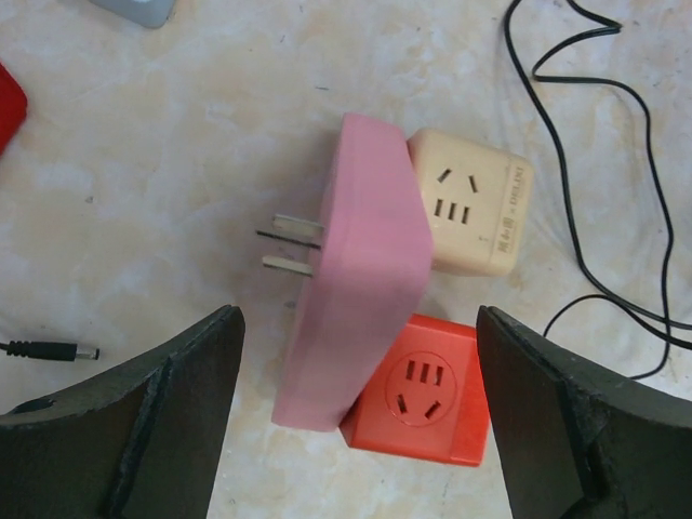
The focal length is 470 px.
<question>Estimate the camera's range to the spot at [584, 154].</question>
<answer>About 27.8 cm</answer>
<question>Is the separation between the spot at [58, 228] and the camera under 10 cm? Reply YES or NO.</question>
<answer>NO</answer>
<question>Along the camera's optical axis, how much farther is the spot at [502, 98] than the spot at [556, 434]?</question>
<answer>About 18.0 cm</answer>
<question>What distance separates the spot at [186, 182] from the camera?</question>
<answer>About 23.6 cm</answer>
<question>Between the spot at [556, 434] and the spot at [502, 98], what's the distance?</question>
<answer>About 22.6 cm</answer>
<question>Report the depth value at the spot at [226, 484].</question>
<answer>About 23.4 cm</answer>
